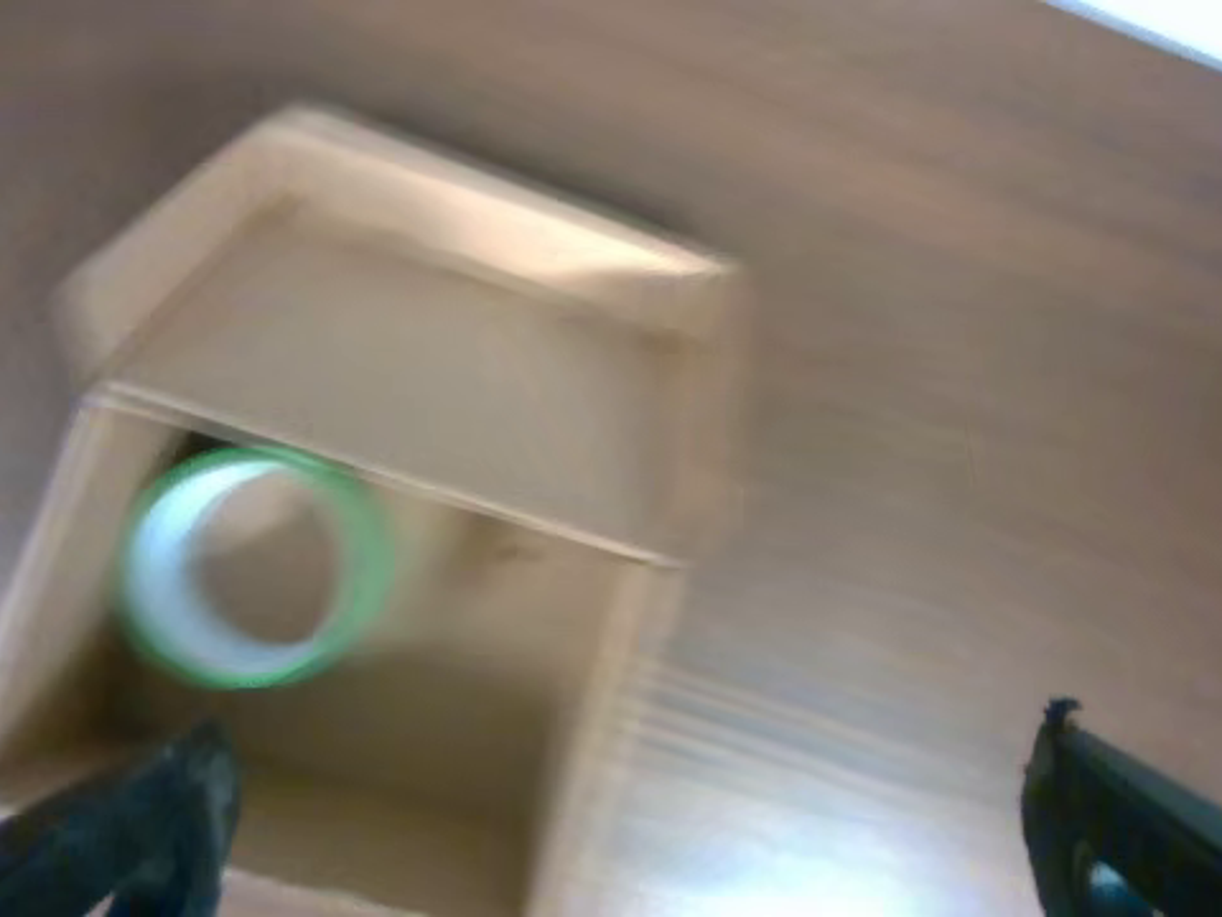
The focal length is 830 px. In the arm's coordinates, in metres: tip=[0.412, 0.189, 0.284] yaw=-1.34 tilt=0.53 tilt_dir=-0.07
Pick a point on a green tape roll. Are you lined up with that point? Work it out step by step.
Green tape roll: pixel (184, 635)
Going straight down, the gripper lands at: (527, 578)
Gap right in the image ~ -0.141 m
Gap up in the image ~ -0.021 m
Image right, in the arm's axes = (cos(yaw), sin(yaw)) = (cos(-1.34), sin(-1.34)) = (0.229, -0.973)
Image up, in the arm's axes = (-sin(yaw), cos(yaw)) = (0.973, 0.229)
Move = gap right * image right + gap up * image up = -0.141 * (0.229, -0.973) + (-0.021) * (0.973, 0.229) = (-0.053, 0.132) m
Target = tip + move = (0.412, 0.189) + (-0.053, 0.132) = (0.359, 0.321) m
Length of the move = sqrt((-0.053)**2 + 0.132**2) = 0.142 m
Lined up (within 0.02 m)? 0.142 >= 0.02, so no
